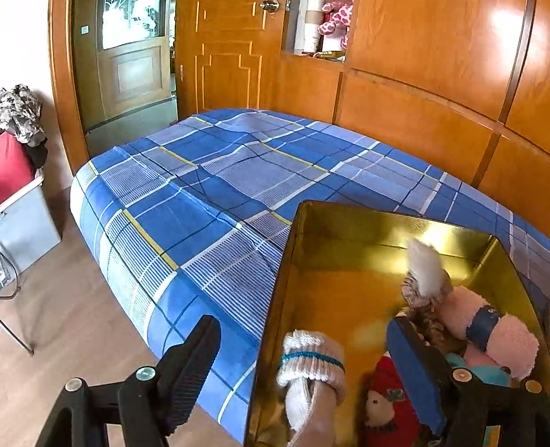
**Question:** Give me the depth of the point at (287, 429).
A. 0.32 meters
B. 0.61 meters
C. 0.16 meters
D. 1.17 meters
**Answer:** C

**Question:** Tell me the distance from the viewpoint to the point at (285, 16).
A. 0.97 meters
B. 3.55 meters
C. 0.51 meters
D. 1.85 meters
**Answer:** A

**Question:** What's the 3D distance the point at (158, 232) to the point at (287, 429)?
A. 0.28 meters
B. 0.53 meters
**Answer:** A

